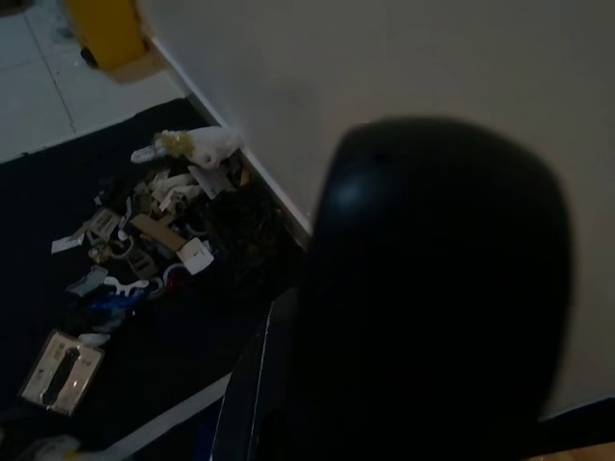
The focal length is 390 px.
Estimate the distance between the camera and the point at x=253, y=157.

952 mm

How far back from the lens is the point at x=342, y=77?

473 mm

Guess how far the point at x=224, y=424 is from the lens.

76 mm

